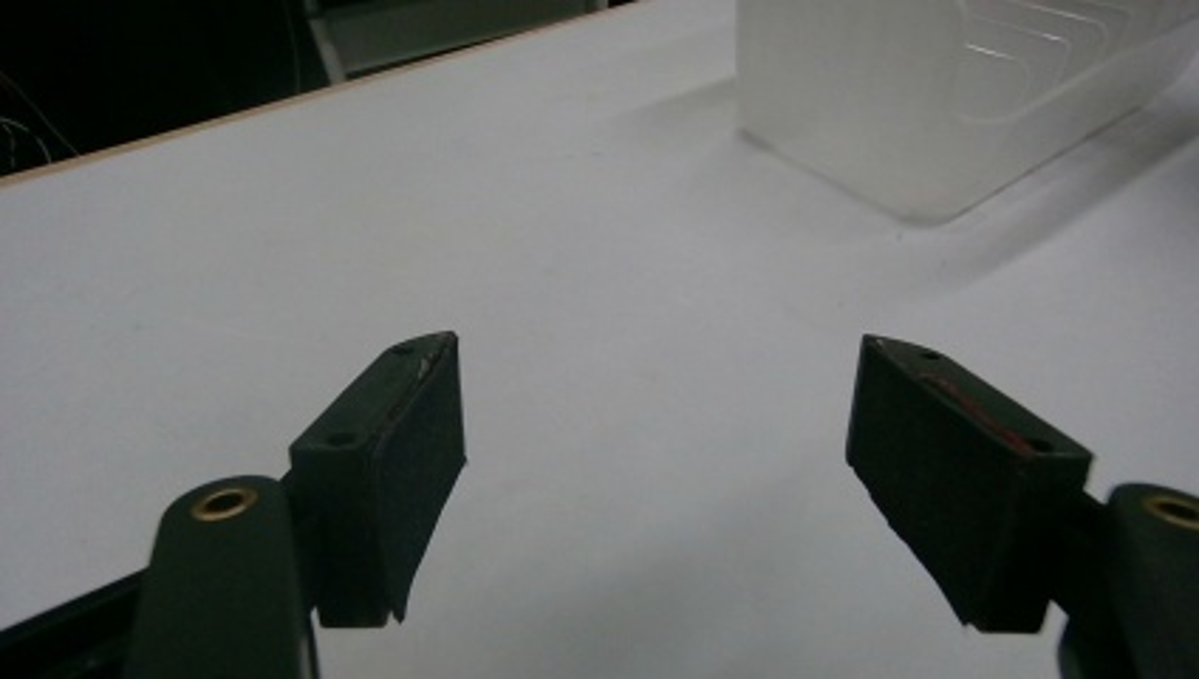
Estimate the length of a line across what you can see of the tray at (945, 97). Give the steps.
Actual span ≈ 20.0 cm
Edge pixels: (739, 110), (1132, 110)
Apparent span = 1132 - 739 = 393 px
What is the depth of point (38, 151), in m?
1.37
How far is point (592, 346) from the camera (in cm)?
22.3
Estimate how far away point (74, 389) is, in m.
0.22
